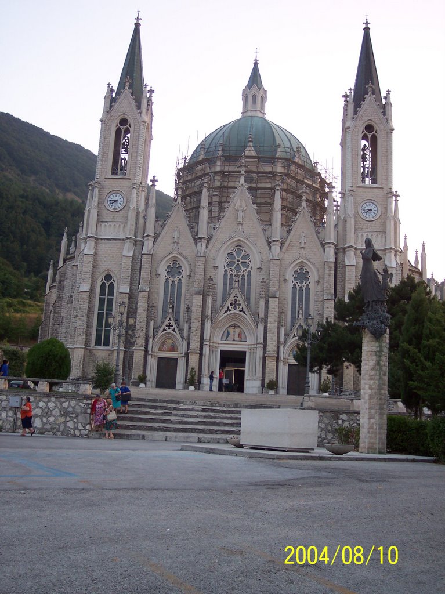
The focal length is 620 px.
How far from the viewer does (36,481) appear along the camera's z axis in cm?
753

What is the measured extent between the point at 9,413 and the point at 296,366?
20.5 meters

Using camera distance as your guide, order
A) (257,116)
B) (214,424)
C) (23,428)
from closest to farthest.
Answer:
(23,428) → (214,424) → (257,116)

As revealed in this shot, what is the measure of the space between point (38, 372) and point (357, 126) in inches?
1075

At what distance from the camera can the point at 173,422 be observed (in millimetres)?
22188

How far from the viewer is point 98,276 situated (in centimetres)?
3912

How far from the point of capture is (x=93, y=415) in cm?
1975

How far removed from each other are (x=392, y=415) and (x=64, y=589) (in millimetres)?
17150

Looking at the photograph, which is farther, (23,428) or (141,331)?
(141,331)

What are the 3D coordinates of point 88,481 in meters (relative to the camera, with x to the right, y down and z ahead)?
(-1.68, 2.31, 7.77)

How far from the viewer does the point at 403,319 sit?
26641mm

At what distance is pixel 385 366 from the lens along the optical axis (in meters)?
16.8

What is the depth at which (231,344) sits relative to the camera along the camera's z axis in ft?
124

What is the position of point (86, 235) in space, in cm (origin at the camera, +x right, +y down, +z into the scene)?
(-866, -390, 3950)

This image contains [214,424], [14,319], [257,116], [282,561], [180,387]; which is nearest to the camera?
[282,561]

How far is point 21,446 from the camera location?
1289 centimetres

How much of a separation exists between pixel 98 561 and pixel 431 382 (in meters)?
15.2

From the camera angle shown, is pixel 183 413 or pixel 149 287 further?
pixel 149 287

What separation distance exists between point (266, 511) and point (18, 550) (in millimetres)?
2695

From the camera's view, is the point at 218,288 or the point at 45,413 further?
the point at 218,288

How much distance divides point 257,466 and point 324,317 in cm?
2659

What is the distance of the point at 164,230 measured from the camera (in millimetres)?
39812

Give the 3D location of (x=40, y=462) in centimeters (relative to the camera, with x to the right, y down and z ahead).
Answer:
(-287, 261, 979)
